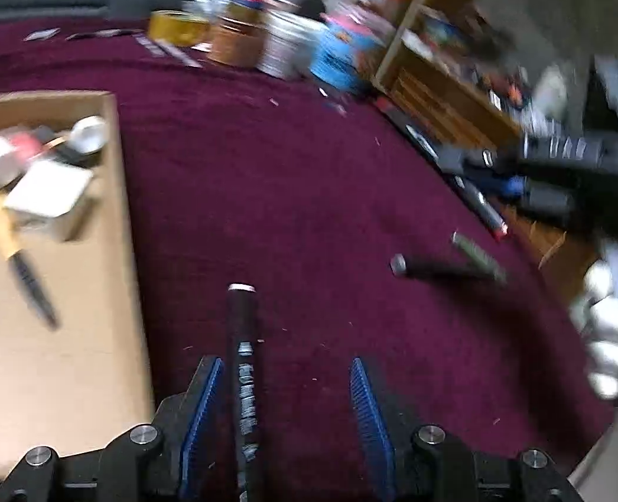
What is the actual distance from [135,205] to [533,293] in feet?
1.446

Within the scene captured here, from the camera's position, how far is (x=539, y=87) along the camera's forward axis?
101.9cm

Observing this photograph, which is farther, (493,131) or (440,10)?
(440,10)

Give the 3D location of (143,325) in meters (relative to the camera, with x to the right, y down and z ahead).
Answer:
(-0.088, 0.039, 0.176)

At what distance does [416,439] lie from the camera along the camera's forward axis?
7.2 centimetres

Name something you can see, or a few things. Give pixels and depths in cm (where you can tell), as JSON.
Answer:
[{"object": "knife", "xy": [19, 260], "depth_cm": 15.4}, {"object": "wooden tray", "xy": [131, 241]}]

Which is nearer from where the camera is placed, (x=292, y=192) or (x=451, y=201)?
(x=292, y=192)

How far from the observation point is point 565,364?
1.048 ft

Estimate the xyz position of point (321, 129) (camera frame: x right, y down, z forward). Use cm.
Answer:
(1.8, -15.8, 45.1)

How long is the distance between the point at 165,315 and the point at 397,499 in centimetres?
16.1

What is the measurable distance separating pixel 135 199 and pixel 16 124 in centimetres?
14.7

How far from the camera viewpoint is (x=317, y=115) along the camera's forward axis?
0.482m

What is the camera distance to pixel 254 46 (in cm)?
49.6

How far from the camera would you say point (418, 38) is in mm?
1276

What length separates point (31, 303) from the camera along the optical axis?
0.150 m

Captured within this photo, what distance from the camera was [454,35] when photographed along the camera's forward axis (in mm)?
1147

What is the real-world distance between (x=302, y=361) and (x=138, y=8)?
4.800ft

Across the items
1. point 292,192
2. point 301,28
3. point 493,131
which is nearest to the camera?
point 292,192
